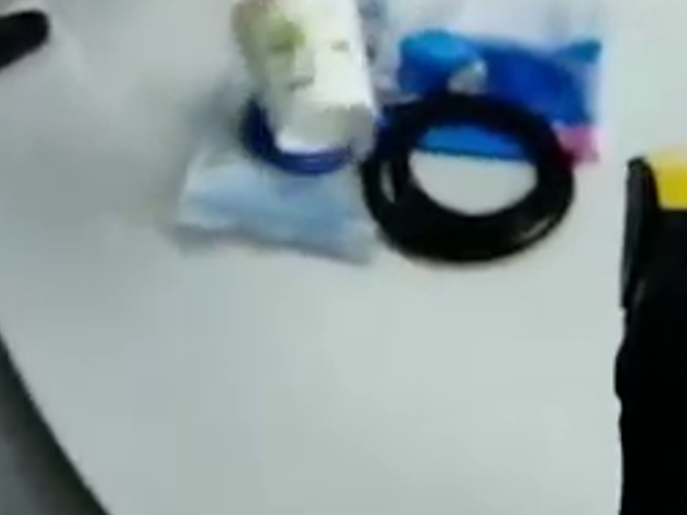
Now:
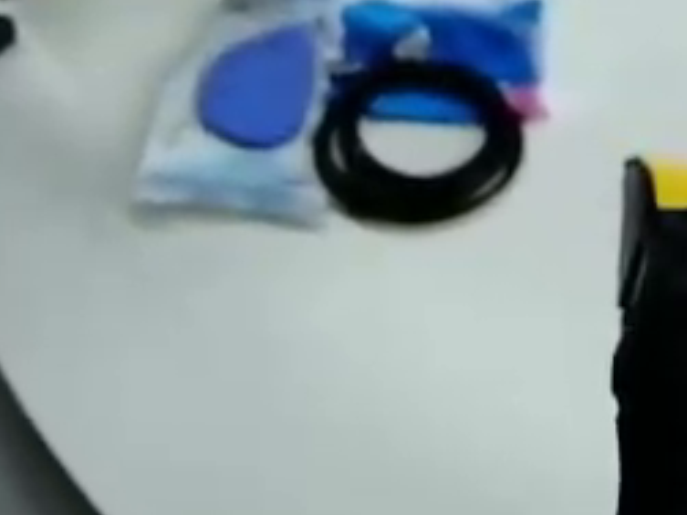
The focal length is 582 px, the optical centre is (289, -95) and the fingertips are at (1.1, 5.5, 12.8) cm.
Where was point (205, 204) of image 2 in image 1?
[247, 230]
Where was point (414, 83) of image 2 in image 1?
[468, 118]
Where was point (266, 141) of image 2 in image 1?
[314, 168]
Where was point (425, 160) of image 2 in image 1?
[476, 197]
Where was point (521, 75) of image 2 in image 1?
[575, 116]
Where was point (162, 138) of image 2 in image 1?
[203, 159]
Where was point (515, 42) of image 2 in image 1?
[571, 81]
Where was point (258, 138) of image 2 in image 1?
[305, 165]
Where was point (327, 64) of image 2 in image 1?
[380, 93]
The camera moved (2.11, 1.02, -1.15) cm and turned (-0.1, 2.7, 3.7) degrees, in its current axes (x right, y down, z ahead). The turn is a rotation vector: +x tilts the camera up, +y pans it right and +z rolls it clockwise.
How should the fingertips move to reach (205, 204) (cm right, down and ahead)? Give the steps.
Match in image 1: (247, 230)
Lens distortion: too large to triangulate
Depth by eye: about 28.3 cm
Right of the camera: about -4.6 cm
Down from the camera: about 16.2 cm
From the fingertips = (right, down, depth) - fingertips = (-4.6, 16.2, 28.3) - (1.1, 5.5, 12.8) = (-5.7, 10.7, 15.5) cm
Would closing now pinch that exact spot? no
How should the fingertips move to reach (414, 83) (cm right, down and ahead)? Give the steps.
Match in image 1: (468, 118)
Lens distortion: too large to triangulate
Depth by eye: about 31.5 cm
Right of the camera: about 7.1 cm
Down from the camera: about 10.1 cm
From the fingertips = (right, down, depth) - fingertips = (7.1, 10.1, 31.5) - (1.1, 5.5, 12.8) = (6.0, 4.6, 18.7) cm
Would closing now pinch that exact spot? no
